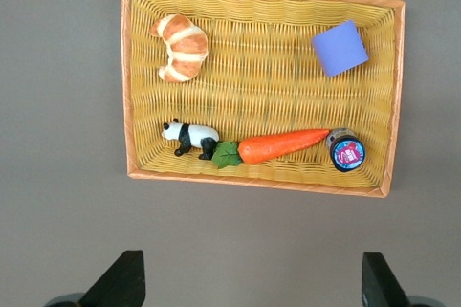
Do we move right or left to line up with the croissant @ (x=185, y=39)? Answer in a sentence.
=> Relative to the gripper, the croissant @ (x=185, y=39) is on the left.
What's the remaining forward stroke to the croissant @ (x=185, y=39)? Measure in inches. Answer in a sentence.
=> For the fingertips to be even with the croissant @ (x=185, y=39), the arm must advance 15.2 in.
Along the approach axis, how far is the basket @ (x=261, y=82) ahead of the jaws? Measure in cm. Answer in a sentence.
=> Looking down the gripper's axis, the fingertips are behind the basket @ (x=261, y=82) by 43.5 cm.
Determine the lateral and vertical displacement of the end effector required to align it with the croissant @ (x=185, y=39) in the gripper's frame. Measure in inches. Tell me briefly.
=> It's 4.8 in left and 6.5 in up.
